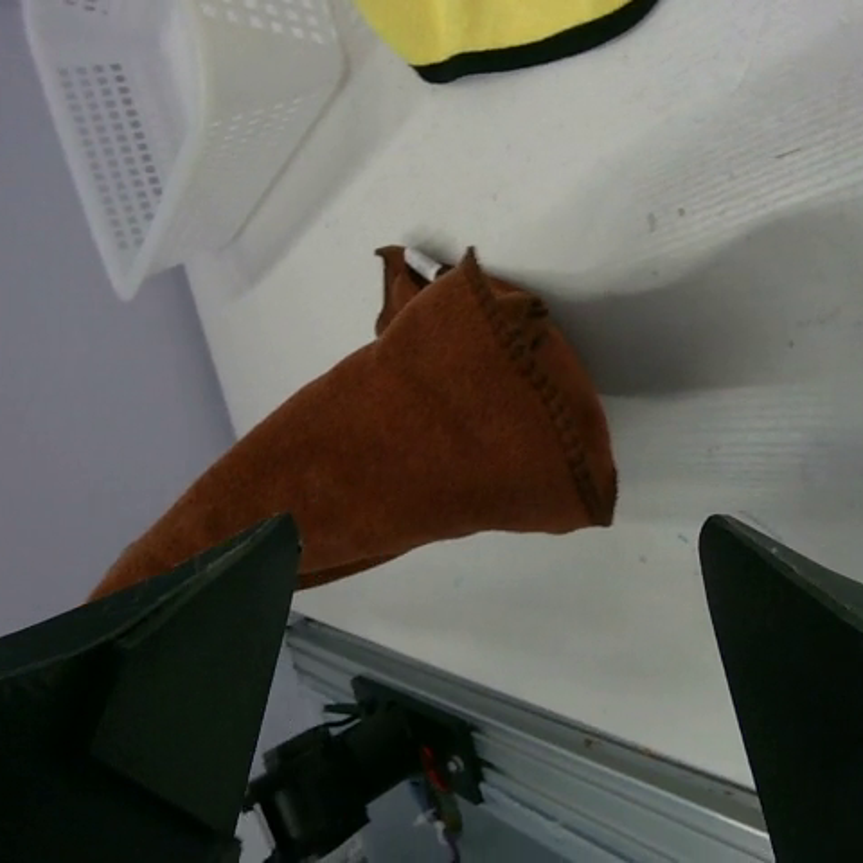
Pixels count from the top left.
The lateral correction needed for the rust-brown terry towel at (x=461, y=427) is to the left.
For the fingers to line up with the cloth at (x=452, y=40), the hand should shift 2.5 cm left.
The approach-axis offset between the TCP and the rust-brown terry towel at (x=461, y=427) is 4.2 cm.
